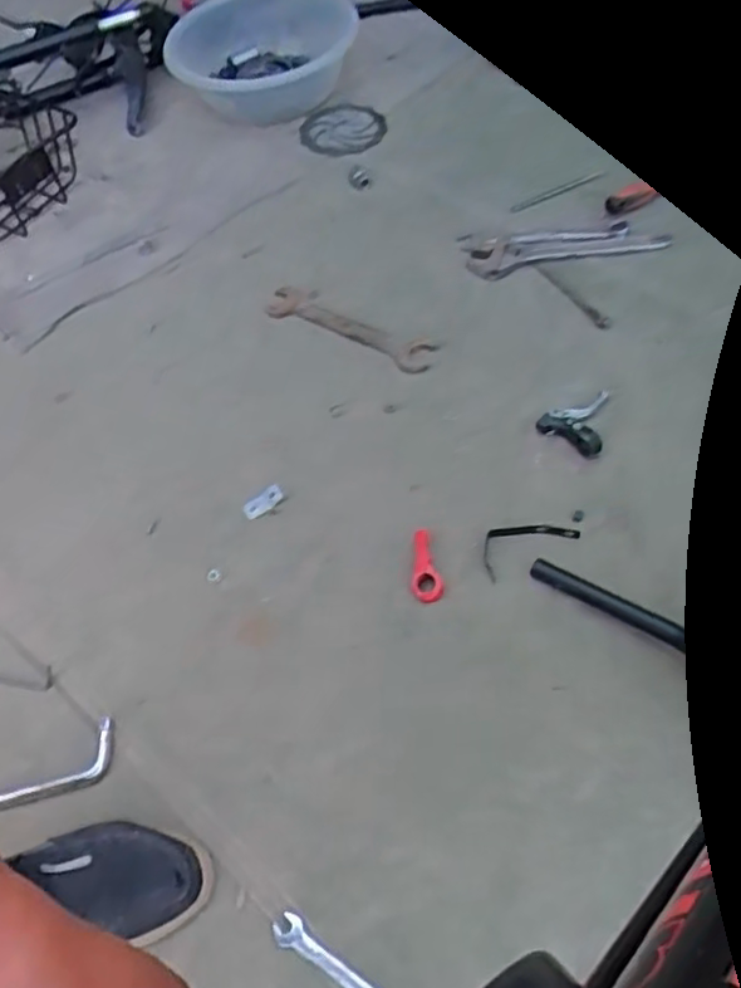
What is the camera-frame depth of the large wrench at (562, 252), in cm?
106.7
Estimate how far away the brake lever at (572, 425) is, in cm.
93.4
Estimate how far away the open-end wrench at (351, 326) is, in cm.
106.7
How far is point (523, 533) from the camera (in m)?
0.868
